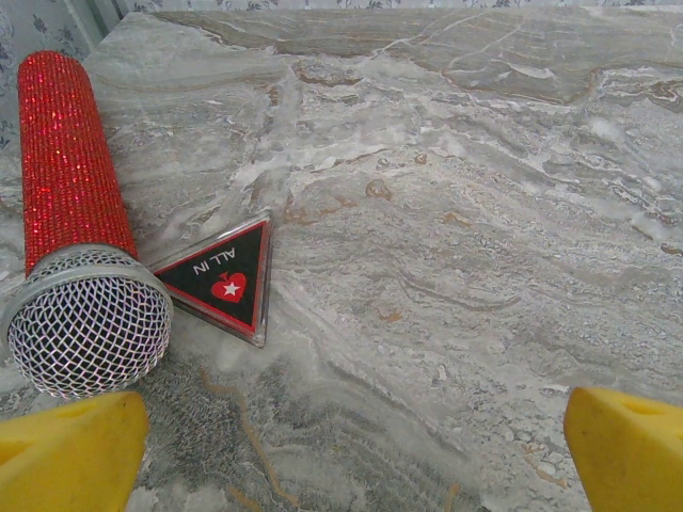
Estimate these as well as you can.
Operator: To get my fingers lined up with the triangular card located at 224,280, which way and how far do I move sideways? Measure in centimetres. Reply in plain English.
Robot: That's 5.5 cm to the left.
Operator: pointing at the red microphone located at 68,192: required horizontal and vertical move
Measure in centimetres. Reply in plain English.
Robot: 12.0 cm to the left and 2.1 cm up, then it's aligned.
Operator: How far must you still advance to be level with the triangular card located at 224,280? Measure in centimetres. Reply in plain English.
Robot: Approximately 8.9 cm.
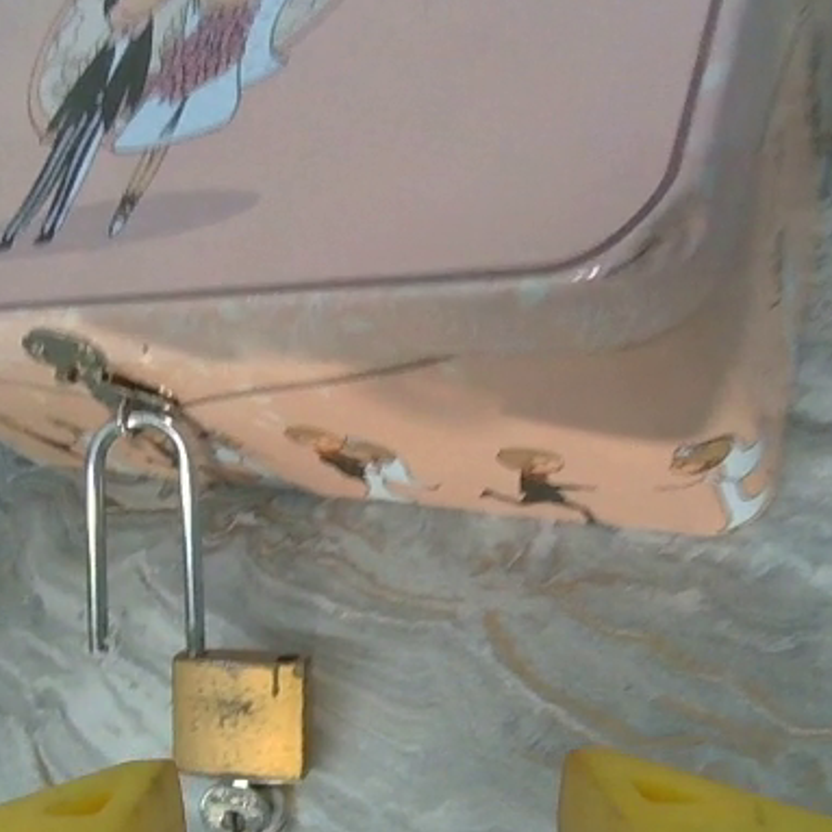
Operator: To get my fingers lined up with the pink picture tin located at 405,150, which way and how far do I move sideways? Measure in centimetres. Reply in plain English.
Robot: That's 0.6 cm to the right.
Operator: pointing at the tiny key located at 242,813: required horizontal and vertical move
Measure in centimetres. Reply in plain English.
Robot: 2.8 cm to the left and 7.9 cm down, then it's aligned.
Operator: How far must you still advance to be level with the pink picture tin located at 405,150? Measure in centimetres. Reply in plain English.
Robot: Approximately 7.1 cm.
